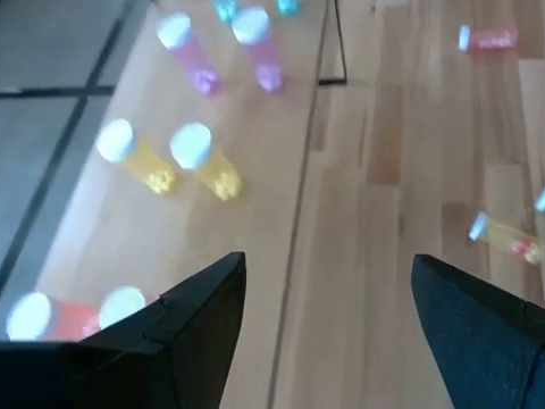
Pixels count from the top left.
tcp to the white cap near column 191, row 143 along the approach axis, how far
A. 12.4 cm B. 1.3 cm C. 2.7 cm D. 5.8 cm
A.

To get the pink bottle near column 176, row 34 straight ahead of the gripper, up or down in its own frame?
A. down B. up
B.

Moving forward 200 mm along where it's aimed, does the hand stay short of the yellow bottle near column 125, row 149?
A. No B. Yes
A.

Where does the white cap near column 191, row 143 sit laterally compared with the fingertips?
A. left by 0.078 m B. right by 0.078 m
A.

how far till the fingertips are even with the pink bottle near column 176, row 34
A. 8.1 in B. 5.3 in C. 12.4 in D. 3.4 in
A.

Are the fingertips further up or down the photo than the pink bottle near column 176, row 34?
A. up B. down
B.

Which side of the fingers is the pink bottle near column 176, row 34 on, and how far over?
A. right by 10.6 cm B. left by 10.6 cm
B.

